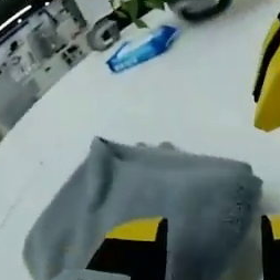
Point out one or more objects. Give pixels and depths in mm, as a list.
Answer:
- blue packet (142,49): 501 mm
- grey towel (178,186): 158 mm

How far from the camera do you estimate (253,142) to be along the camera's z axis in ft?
0.611

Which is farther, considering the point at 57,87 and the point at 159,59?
the point at 57,87

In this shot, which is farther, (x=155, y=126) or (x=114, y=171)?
(x=155, y=126)

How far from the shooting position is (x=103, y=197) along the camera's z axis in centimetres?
19.8

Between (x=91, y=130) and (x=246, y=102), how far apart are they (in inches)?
10.15

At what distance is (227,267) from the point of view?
12.2cm

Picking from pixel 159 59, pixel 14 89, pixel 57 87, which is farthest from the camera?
pixel 14 89

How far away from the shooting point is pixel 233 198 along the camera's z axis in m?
0.130

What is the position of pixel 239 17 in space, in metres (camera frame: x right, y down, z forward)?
(0.209, -0.276, 0.436)

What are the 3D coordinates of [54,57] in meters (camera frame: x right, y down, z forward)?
(-1.021, -0.884, 2.442)

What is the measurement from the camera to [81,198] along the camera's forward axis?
0.206 metres

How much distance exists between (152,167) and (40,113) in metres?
0.651

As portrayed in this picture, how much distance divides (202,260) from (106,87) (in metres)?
0.447

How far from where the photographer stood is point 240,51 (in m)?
0.315

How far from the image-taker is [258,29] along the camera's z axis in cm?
34.3

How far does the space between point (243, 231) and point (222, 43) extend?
1.118 feet

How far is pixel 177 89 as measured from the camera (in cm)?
33.2
